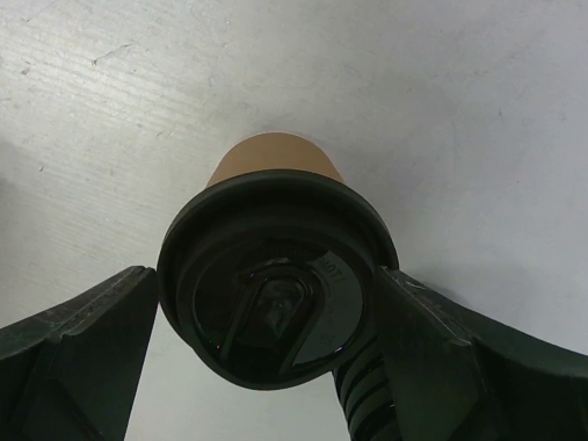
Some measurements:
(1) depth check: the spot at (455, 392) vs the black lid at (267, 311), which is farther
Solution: the black lid at (267, 311)
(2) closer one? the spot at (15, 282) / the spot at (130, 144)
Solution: the spot at (130, 144)
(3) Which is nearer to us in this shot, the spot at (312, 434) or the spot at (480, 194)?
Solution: the spot at (480, 194)
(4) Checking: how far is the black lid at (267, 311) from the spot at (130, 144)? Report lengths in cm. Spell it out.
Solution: thirteen centimetres
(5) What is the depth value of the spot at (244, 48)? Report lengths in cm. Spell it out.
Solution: twenty-one centimetres
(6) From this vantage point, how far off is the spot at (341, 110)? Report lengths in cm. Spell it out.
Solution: twenty-three centimetres
